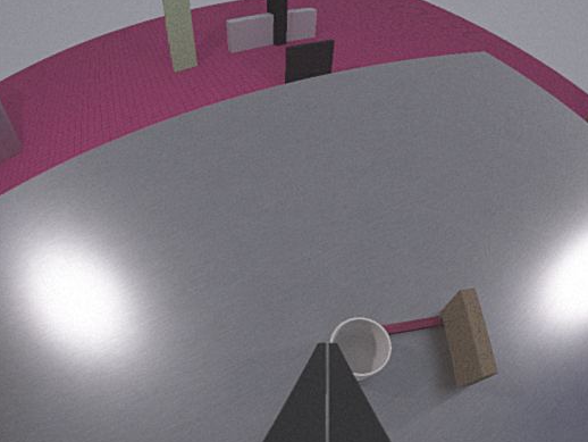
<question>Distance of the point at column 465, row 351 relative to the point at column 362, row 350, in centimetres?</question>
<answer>10.5 centimeters.</answer>
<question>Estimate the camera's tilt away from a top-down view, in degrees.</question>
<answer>38 degrees.</answer>
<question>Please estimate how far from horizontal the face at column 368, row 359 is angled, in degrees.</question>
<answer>0 degrees.</answer>
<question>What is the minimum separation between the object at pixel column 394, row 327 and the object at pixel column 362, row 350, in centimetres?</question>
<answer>0.7 centimeters.</answer>
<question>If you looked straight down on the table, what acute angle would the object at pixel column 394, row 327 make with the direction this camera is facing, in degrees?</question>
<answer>85 degrees.</answer>
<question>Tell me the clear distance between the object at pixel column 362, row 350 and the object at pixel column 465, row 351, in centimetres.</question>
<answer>7.8 centimeters.</answer>
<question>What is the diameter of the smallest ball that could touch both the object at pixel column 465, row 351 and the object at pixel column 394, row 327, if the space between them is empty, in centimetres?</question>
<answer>0.6 centimeters.</answer>
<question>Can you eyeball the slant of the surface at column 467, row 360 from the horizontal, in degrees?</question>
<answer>90 degrees.</answer>
